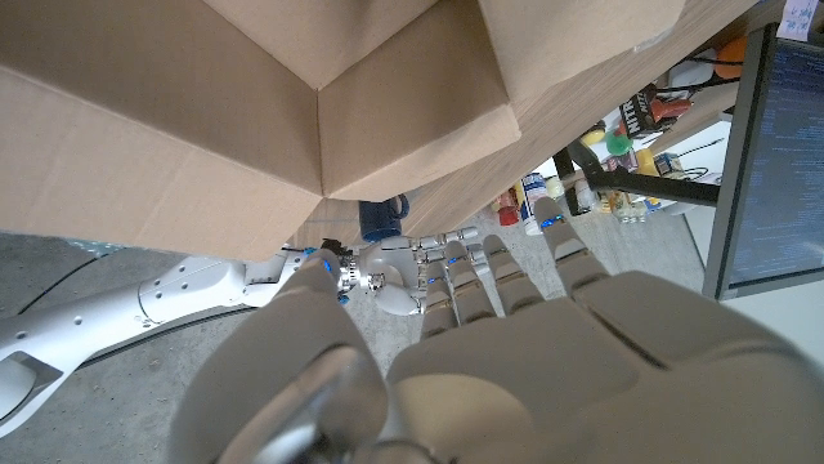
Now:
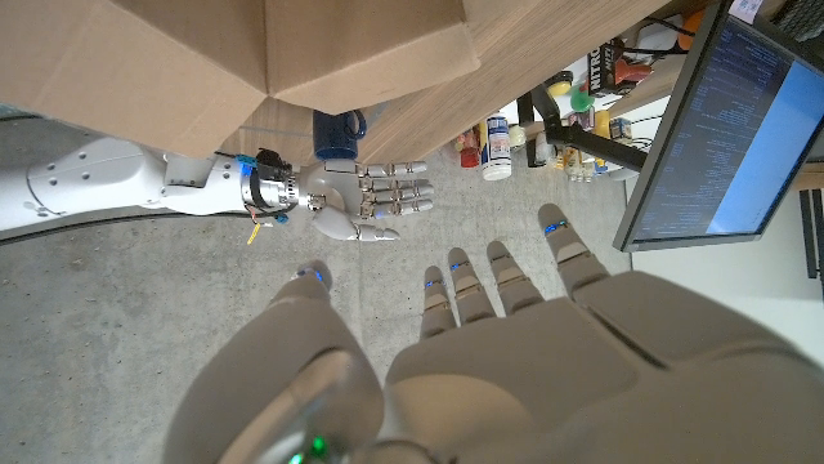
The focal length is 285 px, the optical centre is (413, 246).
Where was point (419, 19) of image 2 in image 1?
[461, 109]
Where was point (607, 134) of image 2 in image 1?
[654, 172]
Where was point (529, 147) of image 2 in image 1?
[569, 196]
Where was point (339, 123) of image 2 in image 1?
[383, 207]
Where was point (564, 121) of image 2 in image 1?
[604, 166]
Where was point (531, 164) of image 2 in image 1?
[574, 212]
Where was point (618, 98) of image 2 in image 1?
[659, 135]
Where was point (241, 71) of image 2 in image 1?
[301, 181]
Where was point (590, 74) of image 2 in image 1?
[624, 119]
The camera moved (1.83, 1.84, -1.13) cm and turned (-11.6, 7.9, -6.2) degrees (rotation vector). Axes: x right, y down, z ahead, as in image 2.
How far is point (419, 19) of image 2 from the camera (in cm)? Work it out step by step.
In image 1: (461, 109)
Lens distortion: small, but non-square pixels can throw off triangulation
Estimated depth ≈ 23.3 cm
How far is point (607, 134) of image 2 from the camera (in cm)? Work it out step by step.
In image 1: (654, 172)
Lens distortion: small, but non-square pixels can throw off triangulation
Estimated depth ≈ 114.1 cm
